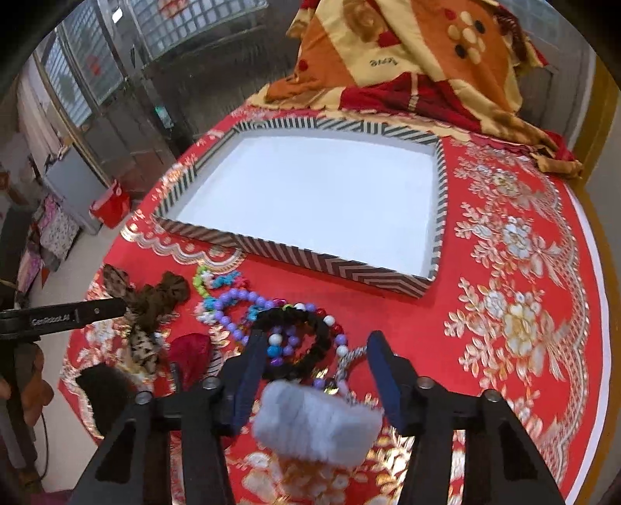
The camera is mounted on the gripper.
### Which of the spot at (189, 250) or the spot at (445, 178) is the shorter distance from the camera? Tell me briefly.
The spot at (445, 178), by the look of it.

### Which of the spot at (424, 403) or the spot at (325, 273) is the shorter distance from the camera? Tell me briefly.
The spot at (424, 403), by the look of it.

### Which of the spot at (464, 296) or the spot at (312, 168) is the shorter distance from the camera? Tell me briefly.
The spot at (464, 296), by the look of it.

